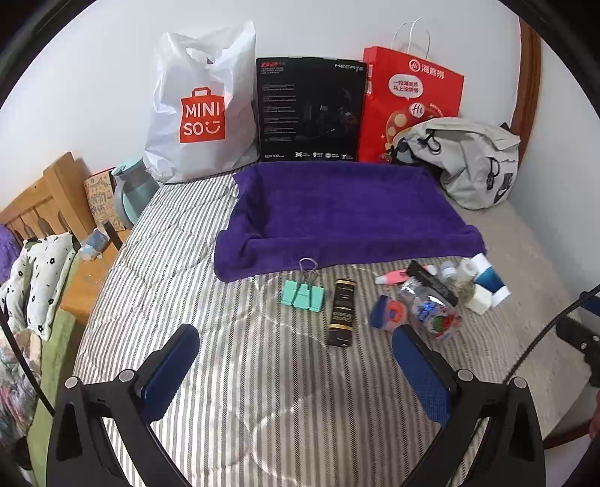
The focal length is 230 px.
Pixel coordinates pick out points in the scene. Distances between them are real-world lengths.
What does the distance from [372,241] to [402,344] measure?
17.9cm

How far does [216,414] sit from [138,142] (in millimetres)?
657

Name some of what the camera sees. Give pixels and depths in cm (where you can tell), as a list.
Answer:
- floral pillow [41, 277]
- Miniso shopping bag [198, 112]: 31.2 cm
- red paper bag [405, 100]: 33.7 cm
- striped quilted mattress cover [195, 284]: 26.1 cm
- wooden bedside table [89, 288]
- wooden headboard [41, 202]

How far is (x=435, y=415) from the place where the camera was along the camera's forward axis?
0.189 ft

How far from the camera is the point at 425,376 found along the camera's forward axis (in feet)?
0.232

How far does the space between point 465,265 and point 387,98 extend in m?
0.338

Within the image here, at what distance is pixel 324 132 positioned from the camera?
1.372 feet

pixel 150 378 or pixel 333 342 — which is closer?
pixel 150 378

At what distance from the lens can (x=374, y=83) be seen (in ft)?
1.058

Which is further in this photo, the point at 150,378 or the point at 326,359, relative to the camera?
the point at 326,359

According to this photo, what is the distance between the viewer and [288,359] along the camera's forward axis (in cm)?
20.4

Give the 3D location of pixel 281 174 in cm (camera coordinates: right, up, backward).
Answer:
(-2.6, 15.1, -39.0)

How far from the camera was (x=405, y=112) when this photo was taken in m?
0.354

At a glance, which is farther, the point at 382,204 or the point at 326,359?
the point at 382,204

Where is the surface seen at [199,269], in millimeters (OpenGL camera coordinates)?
(-125, -12, -277)

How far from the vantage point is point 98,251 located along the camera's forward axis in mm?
516

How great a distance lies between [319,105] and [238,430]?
20.05 inches

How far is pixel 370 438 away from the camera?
5.86 inches
